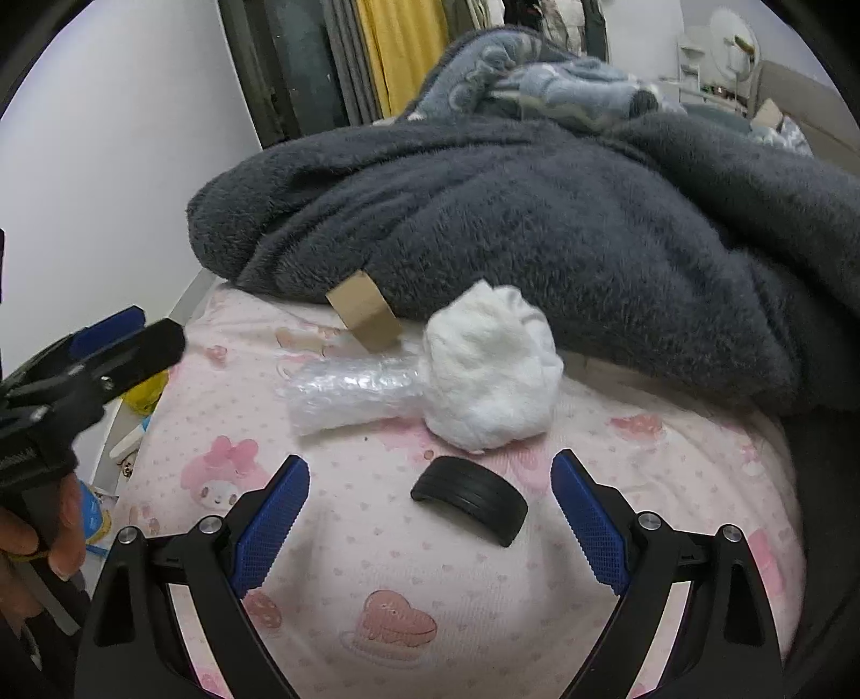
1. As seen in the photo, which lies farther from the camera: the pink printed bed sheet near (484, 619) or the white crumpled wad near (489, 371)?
white crumpled wad
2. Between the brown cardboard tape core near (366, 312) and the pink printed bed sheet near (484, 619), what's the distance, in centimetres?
14.0
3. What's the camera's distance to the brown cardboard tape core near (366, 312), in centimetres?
14.9
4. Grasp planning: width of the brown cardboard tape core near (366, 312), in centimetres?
2.1
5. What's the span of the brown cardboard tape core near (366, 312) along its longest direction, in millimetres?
41
